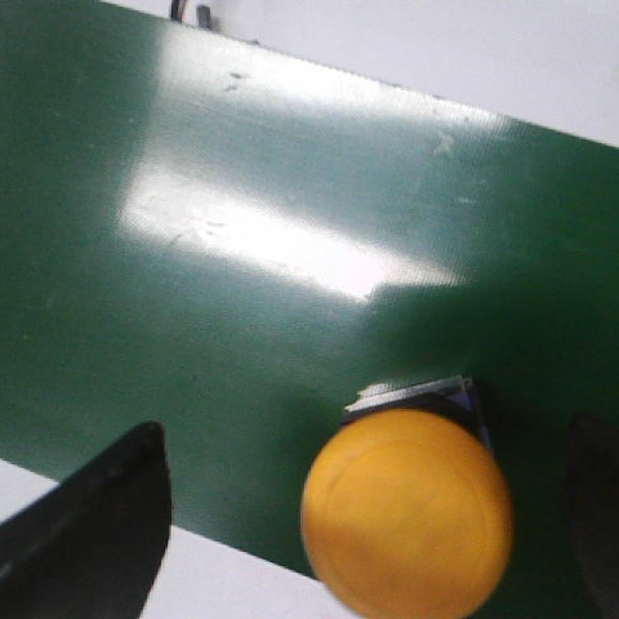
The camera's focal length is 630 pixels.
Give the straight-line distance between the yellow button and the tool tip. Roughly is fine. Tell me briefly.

0.01 m.

